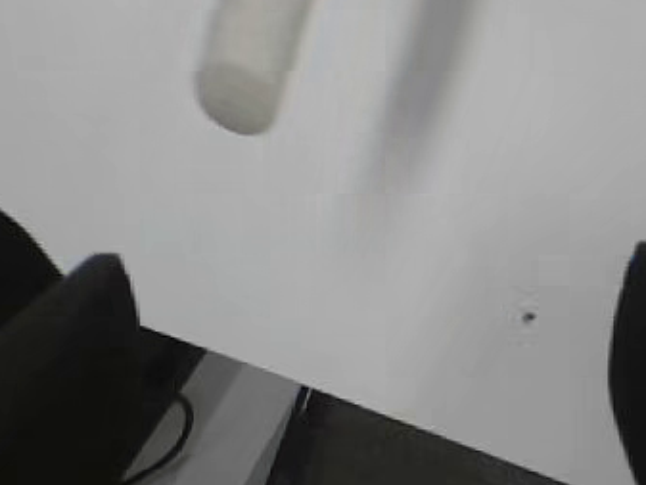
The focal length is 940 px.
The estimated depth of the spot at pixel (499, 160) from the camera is 0.331 m.
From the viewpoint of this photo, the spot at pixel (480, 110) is 0.328 m away.
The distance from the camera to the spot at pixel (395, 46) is 0.326 m.
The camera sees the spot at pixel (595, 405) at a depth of 0.348 m.
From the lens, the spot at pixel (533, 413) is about 0.351 m away.
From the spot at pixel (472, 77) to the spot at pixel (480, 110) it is 0.012 m.
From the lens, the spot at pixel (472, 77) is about 0.325 m away.
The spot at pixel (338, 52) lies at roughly 0.328 m from the camera.
